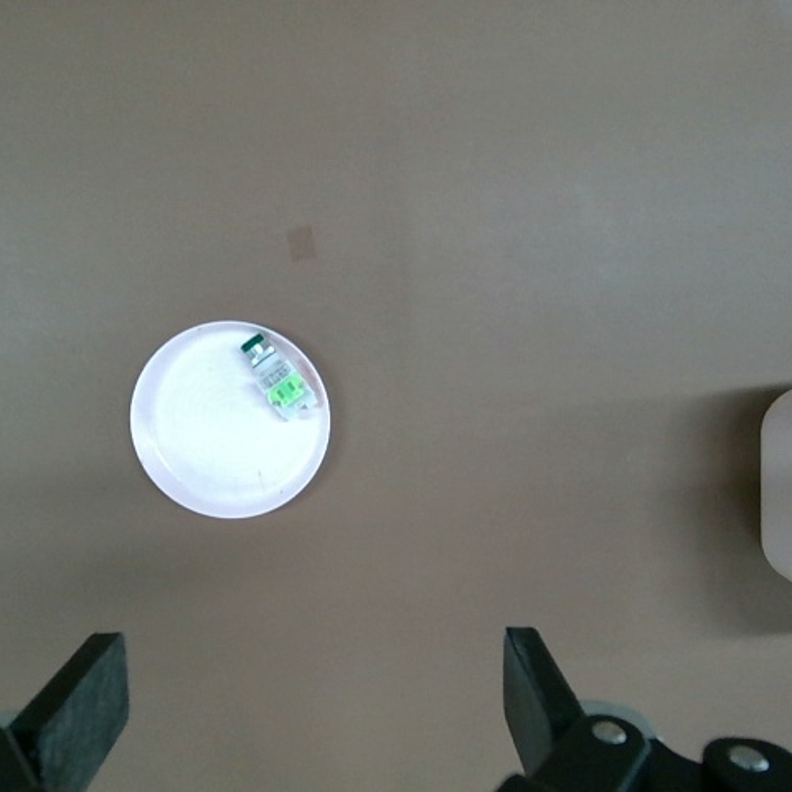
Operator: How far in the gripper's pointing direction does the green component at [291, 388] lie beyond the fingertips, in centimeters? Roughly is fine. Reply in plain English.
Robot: Around 42 cm to go.
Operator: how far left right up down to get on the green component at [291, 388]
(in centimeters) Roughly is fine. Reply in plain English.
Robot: You'd go 5 cm left and 4 cm up.
